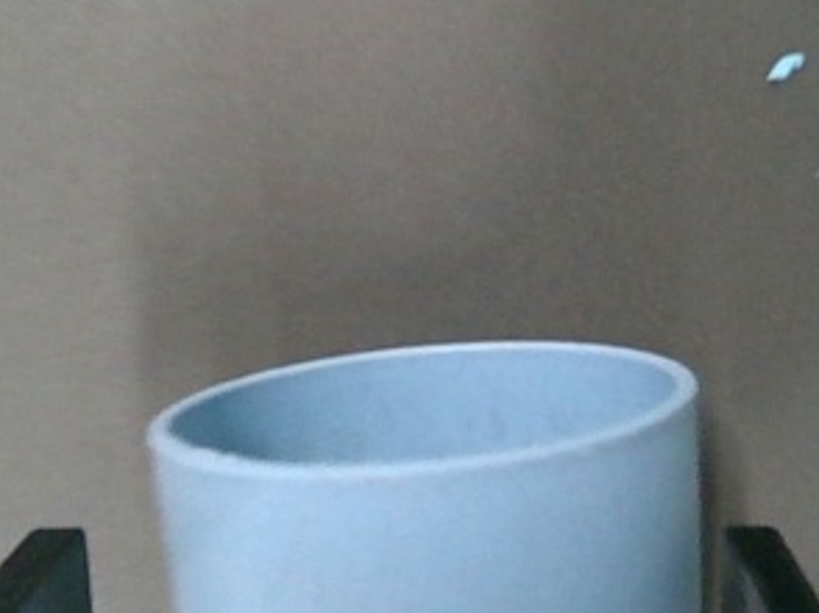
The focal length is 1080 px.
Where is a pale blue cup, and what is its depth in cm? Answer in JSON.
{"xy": [433, 555], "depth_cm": 13.8}
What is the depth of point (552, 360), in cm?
19.8
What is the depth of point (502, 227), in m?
0.206
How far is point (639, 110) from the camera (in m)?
0.208
